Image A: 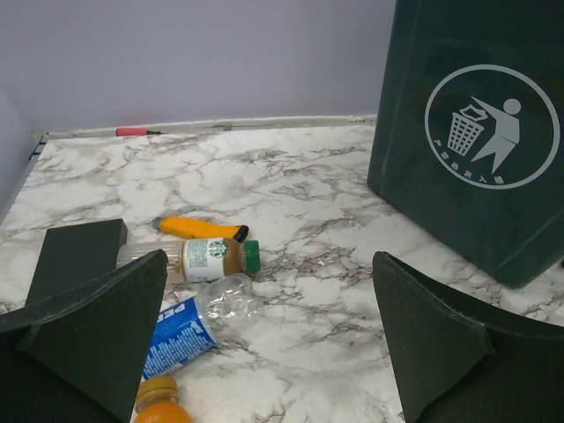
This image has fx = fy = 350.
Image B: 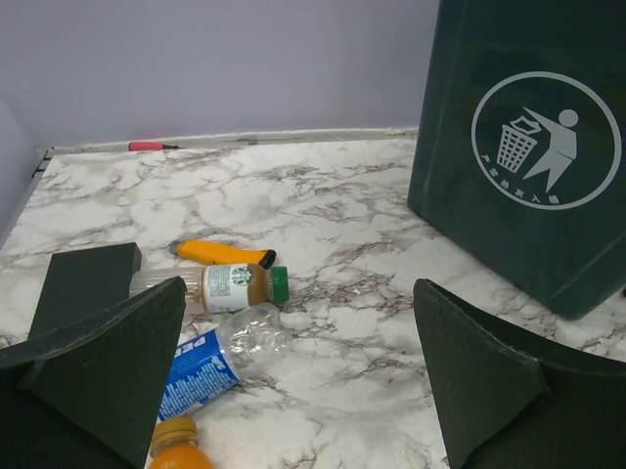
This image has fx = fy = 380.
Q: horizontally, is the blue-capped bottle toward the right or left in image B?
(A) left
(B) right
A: A
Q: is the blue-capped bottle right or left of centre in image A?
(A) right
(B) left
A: B
